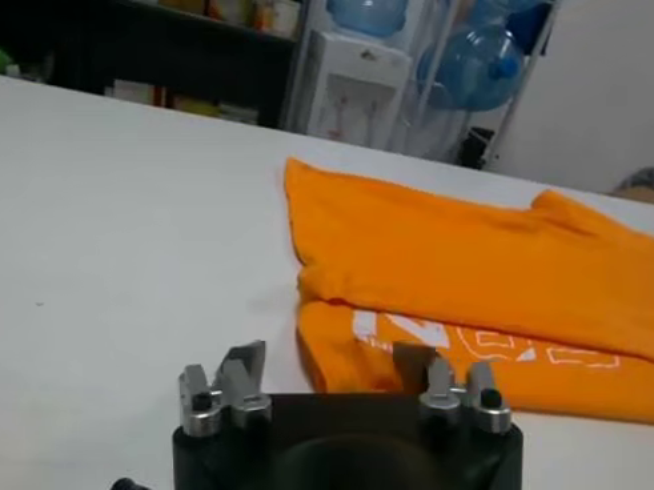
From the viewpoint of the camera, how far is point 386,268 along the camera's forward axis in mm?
333

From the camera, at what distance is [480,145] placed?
180.7cm

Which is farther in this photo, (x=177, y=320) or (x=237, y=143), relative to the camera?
(x=237, y=143)

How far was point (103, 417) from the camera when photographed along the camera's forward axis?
17.5 cm

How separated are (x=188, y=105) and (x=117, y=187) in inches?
55.06

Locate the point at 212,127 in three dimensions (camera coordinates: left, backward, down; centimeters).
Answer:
(14.5, -54.8, -14.8)

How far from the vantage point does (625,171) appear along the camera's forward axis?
7.226 feet

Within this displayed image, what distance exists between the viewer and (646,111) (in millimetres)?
2053

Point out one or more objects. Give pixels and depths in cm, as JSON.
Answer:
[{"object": "shirt", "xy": [521, 281], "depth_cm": 37.0}]

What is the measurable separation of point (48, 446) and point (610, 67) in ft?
7.739

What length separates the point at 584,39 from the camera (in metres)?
1.839

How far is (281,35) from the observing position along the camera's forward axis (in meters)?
1.424

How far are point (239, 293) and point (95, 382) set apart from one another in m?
0.099

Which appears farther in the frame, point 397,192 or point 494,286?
point 397,192

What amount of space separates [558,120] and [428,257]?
78.12 inches

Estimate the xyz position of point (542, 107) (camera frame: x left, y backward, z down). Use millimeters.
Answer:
(-952, -1960, -608)

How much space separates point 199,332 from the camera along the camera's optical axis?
23.1 cm
